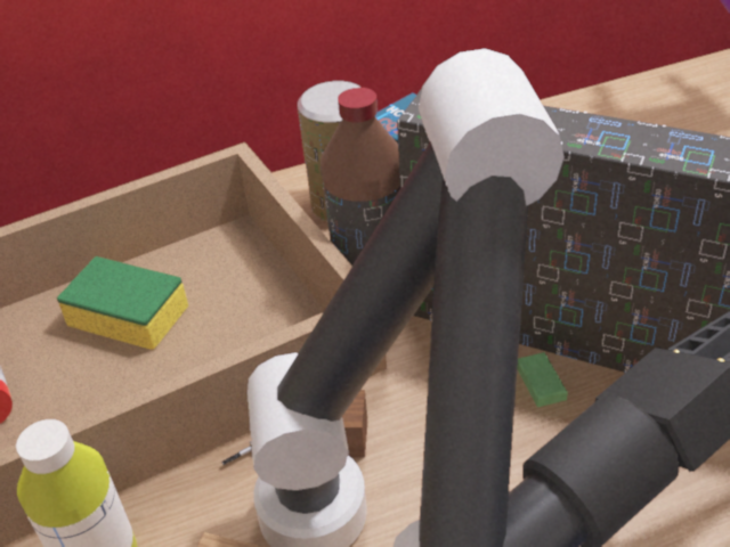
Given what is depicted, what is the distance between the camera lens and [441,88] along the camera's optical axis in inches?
17.65

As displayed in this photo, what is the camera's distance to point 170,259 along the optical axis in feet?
2.811

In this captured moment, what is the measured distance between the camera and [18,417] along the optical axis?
722 mm

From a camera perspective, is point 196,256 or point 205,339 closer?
point 205,339

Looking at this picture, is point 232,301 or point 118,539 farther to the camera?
point 232,301

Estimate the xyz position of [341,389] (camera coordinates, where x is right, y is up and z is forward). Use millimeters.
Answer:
(-13, -66, 526)

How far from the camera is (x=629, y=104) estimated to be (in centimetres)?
100.8

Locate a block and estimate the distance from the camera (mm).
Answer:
[541, 380], 703 mm

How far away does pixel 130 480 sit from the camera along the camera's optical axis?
0.665 meters

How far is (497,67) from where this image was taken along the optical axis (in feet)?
1.460

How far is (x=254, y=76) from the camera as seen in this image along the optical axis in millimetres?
1193

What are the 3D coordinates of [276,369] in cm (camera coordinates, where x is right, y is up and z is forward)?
(-5.5, -6.0, 56.8)

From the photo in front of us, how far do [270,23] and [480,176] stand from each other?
79.1 cm

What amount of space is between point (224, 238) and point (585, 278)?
35.9 centimetres

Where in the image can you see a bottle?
[69, 491]

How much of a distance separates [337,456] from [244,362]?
132 millimetres

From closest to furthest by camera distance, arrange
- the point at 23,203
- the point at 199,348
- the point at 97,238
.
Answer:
the point at 199,348
the point at 97,238
the point at 23,203

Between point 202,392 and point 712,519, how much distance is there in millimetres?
359

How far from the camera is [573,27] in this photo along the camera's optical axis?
52.31 inches

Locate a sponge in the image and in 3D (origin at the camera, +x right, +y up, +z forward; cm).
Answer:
[123, 302], at (-20.1, -2.4, 76.4)
